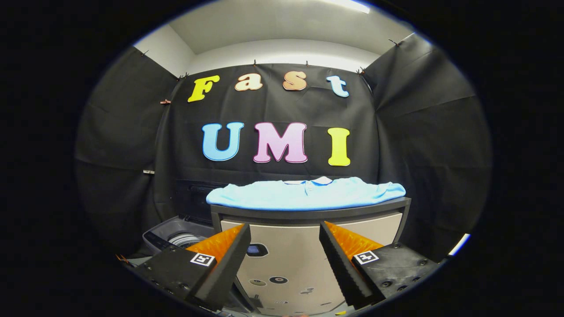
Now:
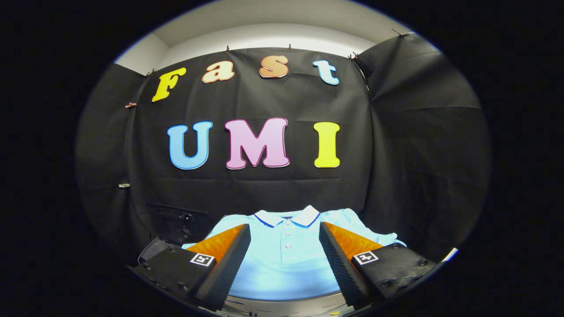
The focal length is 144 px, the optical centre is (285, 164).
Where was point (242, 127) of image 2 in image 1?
[269, 128]
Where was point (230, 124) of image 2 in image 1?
[259, 125]
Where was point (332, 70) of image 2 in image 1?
[342, 84]
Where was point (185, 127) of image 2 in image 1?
[219, 126]
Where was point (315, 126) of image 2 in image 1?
[329, 130]
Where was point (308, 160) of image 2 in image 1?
[323, 158]
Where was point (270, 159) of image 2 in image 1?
[291, 155]
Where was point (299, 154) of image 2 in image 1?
[316, 153]
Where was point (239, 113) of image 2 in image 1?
[267, 117]
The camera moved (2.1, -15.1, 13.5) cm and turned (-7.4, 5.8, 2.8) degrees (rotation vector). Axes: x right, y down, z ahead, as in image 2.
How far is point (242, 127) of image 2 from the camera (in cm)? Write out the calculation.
Match in image 1: (269, 128)
Lens distortion: too large to triangulate
Estimated depth ≈ 76.4 cm
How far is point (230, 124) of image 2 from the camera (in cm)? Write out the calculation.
Match in image 1: (259, 125)
Lens distortion: too large to triangulate
Estimated depth ≈ 75.3 cm
